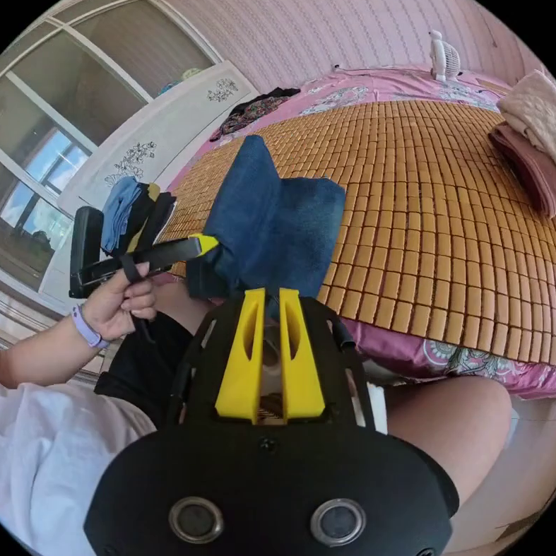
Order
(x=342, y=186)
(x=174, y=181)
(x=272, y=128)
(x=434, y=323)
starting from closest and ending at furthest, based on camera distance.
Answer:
(x=434, y=323)
(x=342, y=186)
(x=272, y=128)
(x=174, y=181)

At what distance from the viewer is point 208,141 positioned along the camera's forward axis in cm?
130.8

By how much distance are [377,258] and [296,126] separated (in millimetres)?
754

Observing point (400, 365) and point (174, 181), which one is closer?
point (400, 365)

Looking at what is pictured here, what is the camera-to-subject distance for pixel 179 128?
1139mm

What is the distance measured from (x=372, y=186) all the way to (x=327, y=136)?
1.119ft

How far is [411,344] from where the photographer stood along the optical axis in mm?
226

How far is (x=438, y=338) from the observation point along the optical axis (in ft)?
0.648

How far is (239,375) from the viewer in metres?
0.066

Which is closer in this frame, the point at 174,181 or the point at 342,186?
the point at 342,186

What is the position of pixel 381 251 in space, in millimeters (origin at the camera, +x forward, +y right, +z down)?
(288, 164, -44)

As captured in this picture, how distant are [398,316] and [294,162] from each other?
514 mm

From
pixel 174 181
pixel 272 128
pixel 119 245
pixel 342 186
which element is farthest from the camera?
pixel 174 181

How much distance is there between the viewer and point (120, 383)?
0.256 m

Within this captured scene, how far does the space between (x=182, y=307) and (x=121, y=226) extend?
1.629 feet

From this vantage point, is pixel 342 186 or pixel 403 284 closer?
pixel 403 284

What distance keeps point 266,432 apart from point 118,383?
1.259ft

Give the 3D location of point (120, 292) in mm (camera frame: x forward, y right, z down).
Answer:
(182, -180, 14)

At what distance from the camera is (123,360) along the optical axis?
0.975 ft

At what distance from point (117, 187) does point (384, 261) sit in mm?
968

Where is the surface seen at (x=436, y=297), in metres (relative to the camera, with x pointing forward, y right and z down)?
(0.218, 0.215, 0.022)

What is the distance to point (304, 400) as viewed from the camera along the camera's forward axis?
0.191 feet

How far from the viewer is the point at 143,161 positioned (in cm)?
102.0
